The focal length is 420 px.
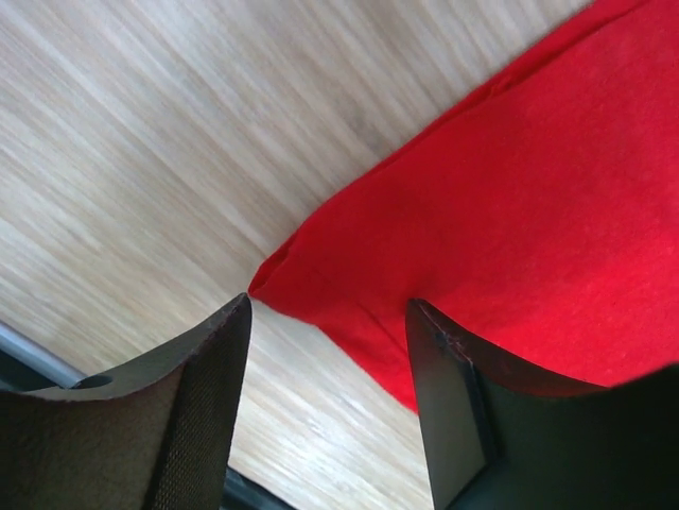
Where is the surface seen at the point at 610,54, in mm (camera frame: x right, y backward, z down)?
(74, -113, -56)

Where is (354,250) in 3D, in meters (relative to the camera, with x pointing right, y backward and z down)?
(0.005, -0.141, -0.002)

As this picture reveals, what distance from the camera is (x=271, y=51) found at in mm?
114

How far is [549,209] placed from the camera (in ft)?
0.444

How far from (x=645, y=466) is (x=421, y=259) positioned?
0.101 meters

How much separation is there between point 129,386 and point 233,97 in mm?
84

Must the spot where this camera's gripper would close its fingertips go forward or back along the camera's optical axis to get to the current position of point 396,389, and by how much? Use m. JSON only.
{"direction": "forward", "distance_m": 0.024}

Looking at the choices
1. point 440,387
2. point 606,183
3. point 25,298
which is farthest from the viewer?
point 25,298

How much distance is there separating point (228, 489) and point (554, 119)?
215 millimetres

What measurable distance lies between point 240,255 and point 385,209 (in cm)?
5.3

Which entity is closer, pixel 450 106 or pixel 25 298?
pixel 450 106

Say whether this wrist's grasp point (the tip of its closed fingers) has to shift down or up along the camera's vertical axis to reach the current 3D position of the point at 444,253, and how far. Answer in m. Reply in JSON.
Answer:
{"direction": "up", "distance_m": 0.020}

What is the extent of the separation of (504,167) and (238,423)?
0.503ft

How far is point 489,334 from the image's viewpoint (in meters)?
0.159

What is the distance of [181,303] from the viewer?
6.12 inches

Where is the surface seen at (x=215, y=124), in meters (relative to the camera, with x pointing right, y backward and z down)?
(-0.037, -0.124, -0.040)

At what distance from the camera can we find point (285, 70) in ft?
0.383

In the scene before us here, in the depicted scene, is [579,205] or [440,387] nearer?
[440,387]

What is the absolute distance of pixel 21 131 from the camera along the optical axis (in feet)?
0.411

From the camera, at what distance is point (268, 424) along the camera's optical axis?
0.188 meters

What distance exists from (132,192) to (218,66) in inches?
1.97

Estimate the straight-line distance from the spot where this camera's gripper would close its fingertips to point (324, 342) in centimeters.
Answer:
2.2

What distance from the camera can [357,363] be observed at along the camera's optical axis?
0.548ft

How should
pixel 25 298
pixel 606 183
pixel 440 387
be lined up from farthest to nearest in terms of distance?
pixel 25 298 > pixel 606 183 > pixel 440 387

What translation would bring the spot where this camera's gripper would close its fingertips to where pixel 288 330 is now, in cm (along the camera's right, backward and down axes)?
(-1.7, -1.2, 1.0)

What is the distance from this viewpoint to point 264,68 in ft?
0.382

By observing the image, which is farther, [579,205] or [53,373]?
[53,373]
